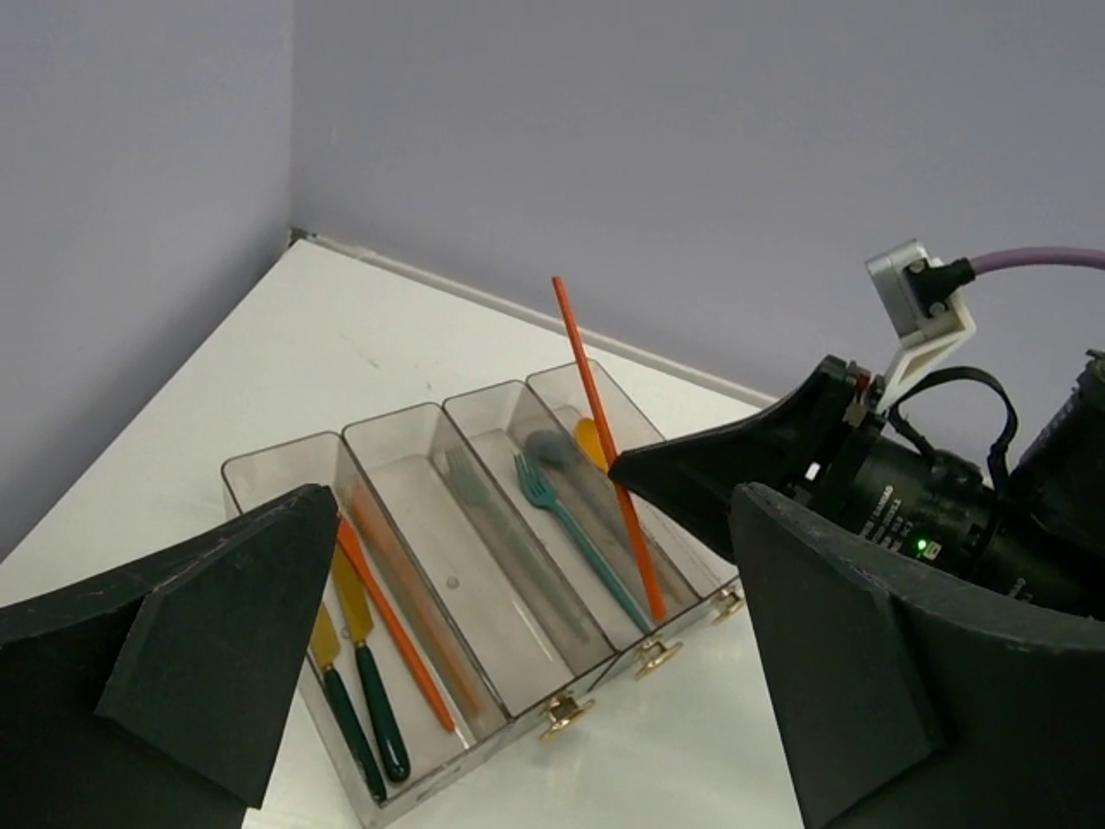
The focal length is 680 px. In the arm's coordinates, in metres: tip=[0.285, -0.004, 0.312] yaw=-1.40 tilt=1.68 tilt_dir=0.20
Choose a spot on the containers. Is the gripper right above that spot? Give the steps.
Containers: pixel (441, 553)
Going straight down, the gripper lands: below the image
Offset right in the image ≈ 0.010 m
Offset up in the image ≈ 0.187 m
Image right, in the arm's axes = (cos(yaw), sin(yaw)) = (cos(-1.40), sin(-1.40)) = (0.170, -0.985)
Image up, in the arm's axes = (-sin(yaw), cos(yaw)) = (0.985, 0.170)
Move = offset right × image right + offset up × image up = 0.010 × (0.170, -0.985) + 0.187 × (0.985, 0.170) = (0.186, 0.022) m
New position = tip + move = (0.285, -0.004) + (0.186, 0.022) = (0.471, 0.018) m
Length of the move = √(0.186² + 0.022²) = 0.187 m
Lined up (within 0.02 m)? 0.187 ≥ 0.02, so no
